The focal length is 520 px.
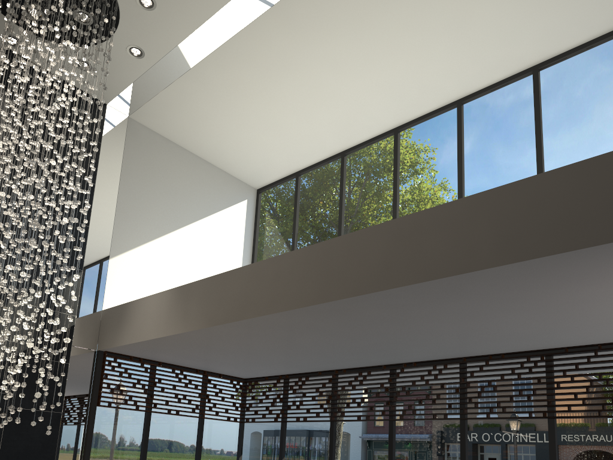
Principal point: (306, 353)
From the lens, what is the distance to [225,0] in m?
4.96

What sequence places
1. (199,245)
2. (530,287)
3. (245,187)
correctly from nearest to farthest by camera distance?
(530,287)
(199,245)
(245,187)

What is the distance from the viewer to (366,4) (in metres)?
4.93

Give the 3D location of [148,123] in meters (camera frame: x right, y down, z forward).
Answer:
(-2.11, -3.07, 6.87)

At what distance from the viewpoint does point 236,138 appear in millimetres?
7094

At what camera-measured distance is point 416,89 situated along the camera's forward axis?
601 cm

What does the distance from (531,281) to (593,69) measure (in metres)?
3.44

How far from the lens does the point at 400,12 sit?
4.99 meters

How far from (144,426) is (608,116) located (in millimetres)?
6068

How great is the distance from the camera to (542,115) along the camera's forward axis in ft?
17.8

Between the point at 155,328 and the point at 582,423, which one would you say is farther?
the point at 155,328

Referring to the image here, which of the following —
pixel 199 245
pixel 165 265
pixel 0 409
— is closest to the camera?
pixel 0 409

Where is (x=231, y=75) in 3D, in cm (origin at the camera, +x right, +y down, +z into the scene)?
(-86, -320, 593)

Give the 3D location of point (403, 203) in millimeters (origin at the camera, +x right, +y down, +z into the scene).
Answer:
(1210, -1866, 6419)

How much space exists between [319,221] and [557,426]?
4212 millimetres

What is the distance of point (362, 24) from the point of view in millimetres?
5151

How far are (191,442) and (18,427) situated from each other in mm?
2197

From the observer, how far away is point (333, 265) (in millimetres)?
3832

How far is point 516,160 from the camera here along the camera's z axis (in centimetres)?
553

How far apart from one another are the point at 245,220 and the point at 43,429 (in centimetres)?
434

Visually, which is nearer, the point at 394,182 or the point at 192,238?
the point at 394,182

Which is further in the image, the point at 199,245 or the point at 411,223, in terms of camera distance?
the point at 199,245

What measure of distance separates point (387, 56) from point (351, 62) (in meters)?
0.39
